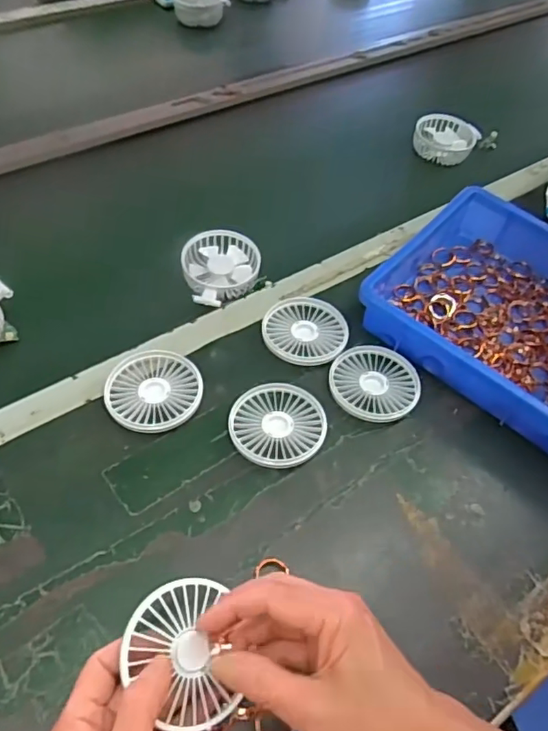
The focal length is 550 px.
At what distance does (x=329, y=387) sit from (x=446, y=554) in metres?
0.180

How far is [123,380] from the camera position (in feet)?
1.699

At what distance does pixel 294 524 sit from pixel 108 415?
19.1 centimetres

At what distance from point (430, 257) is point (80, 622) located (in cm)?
51.7

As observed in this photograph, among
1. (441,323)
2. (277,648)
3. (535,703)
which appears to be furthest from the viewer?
(535,703)

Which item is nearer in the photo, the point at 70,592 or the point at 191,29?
the point at 70,592

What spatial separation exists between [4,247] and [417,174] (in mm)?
614

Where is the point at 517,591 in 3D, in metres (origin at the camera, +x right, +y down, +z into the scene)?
(0.200, 0.186, 0.450)

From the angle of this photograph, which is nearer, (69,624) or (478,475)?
(69,624)

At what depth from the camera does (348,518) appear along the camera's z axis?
1.551 ft

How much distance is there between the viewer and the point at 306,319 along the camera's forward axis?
0.581 m

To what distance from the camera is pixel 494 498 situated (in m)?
0.498

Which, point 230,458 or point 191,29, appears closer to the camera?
point 230,458

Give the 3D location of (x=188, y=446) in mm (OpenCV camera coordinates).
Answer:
(-77, 73, 492)

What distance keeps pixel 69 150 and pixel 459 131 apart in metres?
0.577

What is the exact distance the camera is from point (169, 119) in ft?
2.667

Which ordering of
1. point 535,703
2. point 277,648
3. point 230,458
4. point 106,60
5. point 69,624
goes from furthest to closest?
point 106,60 → point 535,703 → point 230,458 → point 69,624 → point 277,648

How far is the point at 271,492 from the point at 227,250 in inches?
12.01

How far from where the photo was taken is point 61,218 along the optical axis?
2.656ft

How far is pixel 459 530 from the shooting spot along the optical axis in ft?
1.554

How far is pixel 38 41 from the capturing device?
94.2 cm

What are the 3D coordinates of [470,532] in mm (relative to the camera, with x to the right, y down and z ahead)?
(170, 144, 474)

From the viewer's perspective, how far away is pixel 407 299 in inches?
24.01
